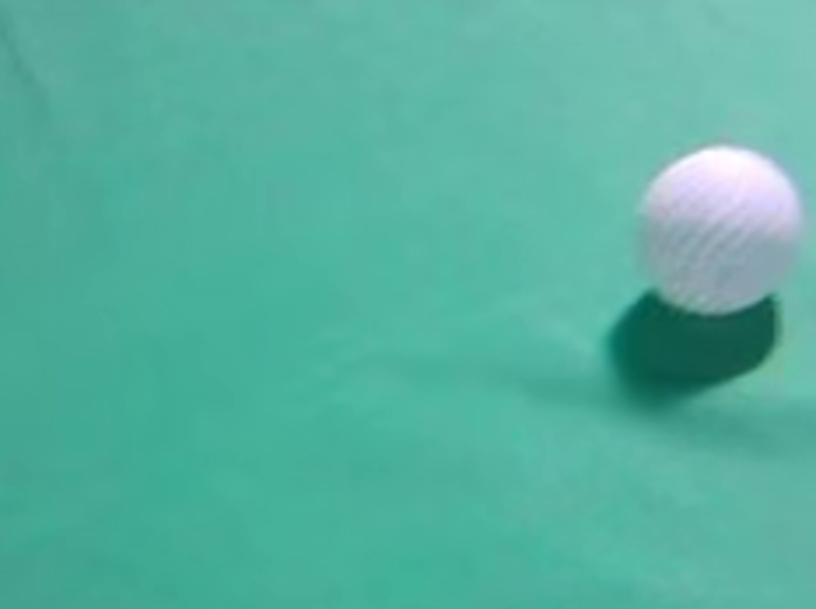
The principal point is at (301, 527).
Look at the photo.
What translation vector, in inches, points from the camera to the dimpled white ball? Axes: x forward, y left, z up.
(16.1, -3.9, 2.9)
